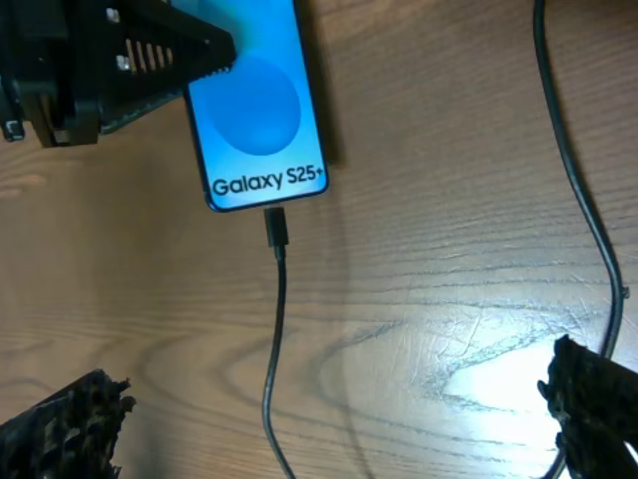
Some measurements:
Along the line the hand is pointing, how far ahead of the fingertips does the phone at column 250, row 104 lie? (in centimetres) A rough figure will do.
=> 17
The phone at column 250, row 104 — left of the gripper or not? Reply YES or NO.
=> YES.
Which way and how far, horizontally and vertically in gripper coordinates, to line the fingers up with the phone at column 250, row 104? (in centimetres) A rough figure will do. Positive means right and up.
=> (-4, 4)
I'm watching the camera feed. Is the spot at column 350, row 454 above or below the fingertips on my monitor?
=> Below.
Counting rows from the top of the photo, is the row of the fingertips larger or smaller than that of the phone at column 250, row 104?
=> Larger.
